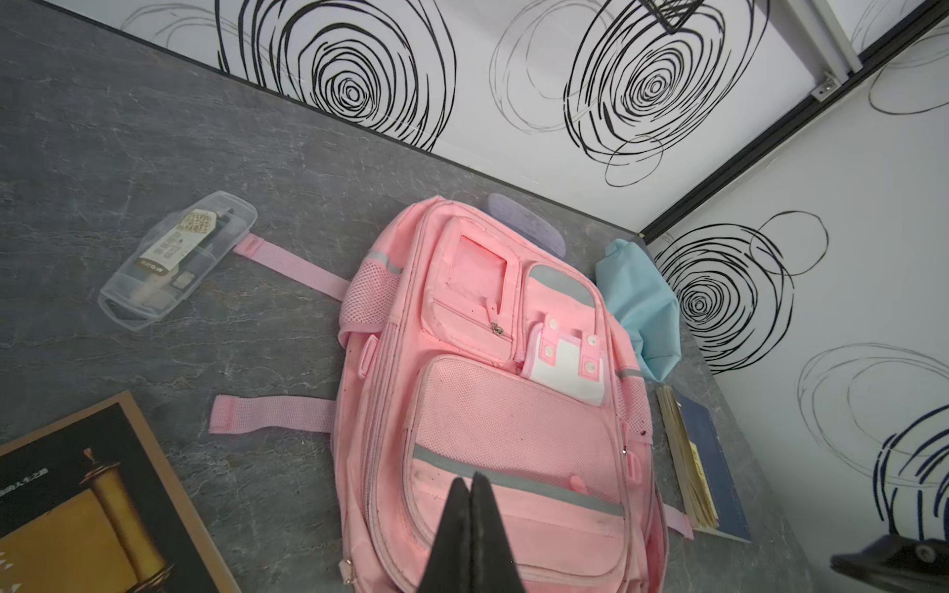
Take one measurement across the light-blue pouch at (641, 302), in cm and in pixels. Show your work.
Physical span ≈ 22.2 cm
Edge pixels: (610, 244), (675, 364)
Span in pixels = √((675 - 610)² + (364 - 244)²) = 136 px
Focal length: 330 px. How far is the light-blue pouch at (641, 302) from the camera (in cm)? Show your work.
Depth = focal length · physical span / span in pixels = 330 · 22.2 / 136 = 53.9 cm
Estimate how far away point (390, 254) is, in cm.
33.7
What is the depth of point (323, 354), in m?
0.307
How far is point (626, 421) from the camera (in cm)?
40.1
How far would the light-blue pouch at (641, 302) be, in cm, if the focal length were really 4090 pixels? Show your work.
Depth = focal length · physical span / span in pixels = 4090 · 22.2 / 136 = 667.6 cm
